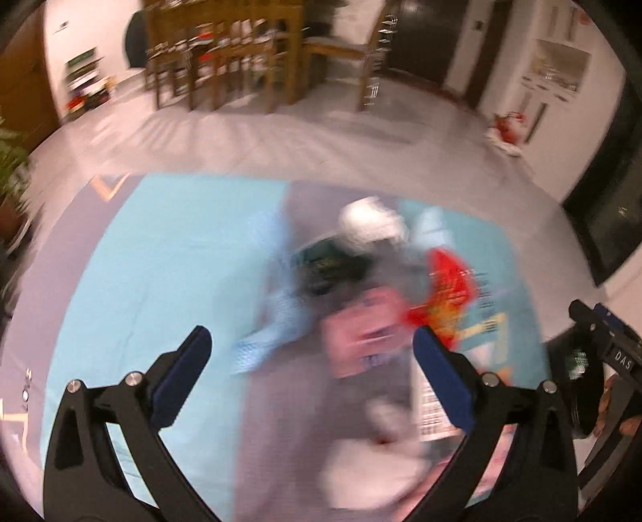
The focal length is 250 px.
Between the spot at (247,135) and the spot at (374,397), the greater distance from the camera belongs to the spot at (247,135).
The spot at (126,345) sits 7.2 inches from the camera.
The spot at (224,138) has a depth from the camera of 40.0 inches.
